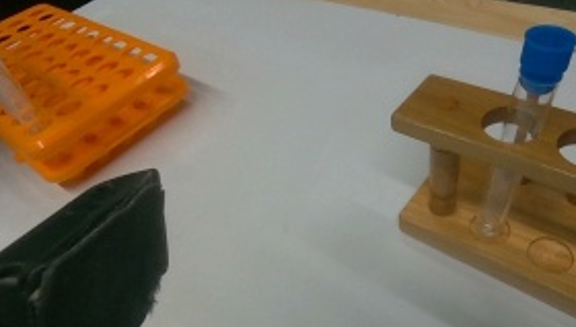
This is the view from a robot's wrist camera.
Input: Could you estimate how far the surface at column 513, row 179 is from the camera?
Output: about 17.9 cm
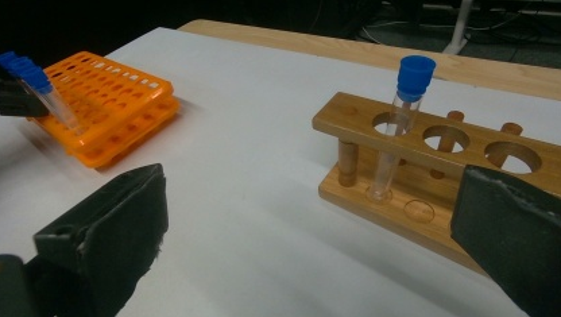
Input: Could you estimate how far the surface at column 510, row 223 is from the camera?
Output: about 6.8 cm
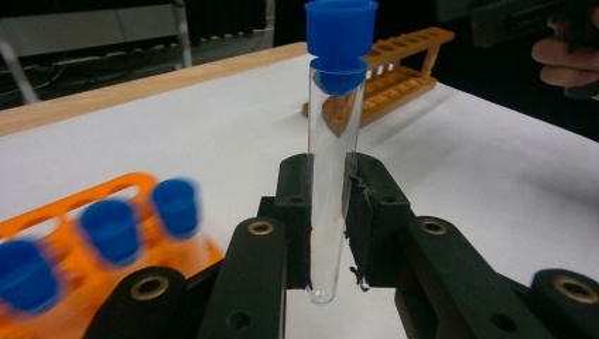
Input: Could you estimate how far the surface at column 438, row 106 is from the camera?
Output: about 44.4 cm
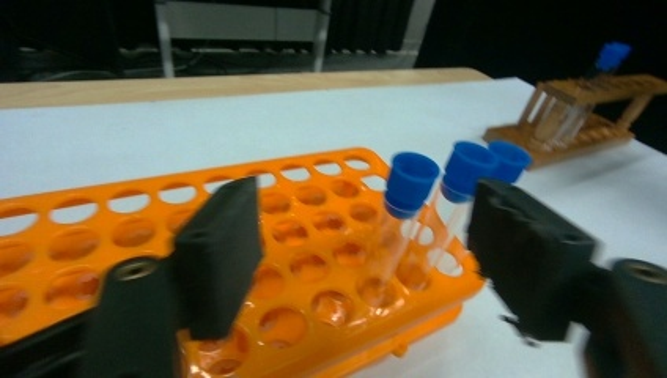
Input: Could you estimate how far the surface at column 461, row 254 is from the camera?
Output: about 17.9 cm
